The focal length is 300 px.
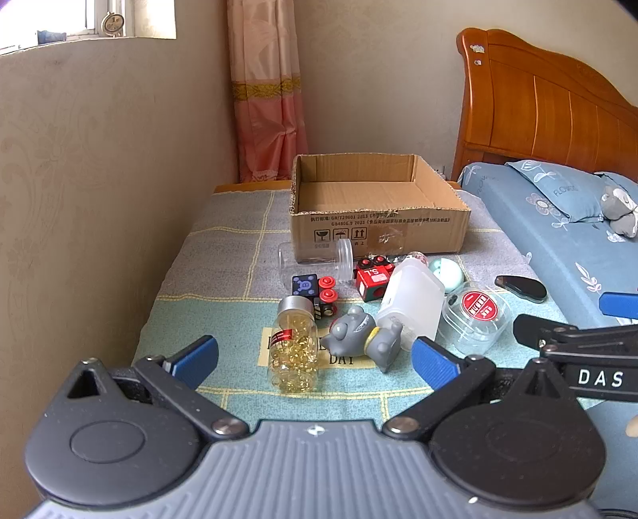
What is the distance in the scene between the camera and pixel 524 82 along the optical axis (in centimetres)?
85.2

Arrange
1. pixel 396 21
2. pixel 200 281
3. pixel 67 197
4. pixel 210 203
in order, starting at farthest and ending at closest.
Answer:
pixel 396 21
pixel 210 203
pixel 200 281
pixel 67 197

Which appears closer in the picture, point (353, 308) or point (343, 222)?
point (353, 308)

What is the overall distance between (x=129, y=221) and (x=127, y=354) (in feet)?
0.664

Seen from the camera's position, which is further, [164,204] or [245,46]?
[245,46]

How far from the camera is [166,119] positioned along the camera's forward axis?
18.37 inches

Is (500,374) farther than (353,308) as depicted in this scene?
No

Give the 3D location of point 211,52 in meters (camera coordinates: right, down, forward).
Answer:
(-0.290, -0.593, 0.624)

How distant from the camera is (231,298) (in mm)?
360

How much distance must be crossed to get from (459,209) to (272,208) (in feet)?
1.046

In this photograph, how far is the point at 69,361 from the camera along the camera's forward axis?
24.5 cm

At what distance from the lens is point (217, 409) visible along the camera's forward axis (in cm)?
6.6

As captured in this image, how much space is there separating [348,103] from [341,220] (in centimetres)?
97.6

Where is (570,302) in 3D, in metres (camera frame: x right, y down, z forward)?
(0.609, 0.082, 0.512)

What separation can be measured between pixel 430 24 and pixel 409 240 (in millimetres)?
1120

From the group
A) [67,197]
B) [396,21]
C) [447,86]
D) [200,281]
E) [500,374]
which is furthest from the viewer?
[447,86]

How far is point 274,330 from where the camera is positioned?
0.282 m

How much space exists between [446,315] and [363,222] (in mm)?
155

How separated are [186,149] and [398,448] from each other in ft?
2.215

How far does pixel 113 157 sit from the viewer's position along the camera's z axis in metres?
0.328

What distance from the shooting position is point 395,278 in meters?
0.310

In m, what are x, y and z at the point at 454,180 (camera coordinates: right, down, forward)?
(0.618, -0.392, 1.187)

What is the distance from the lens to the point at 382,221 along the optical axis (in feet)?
1.217
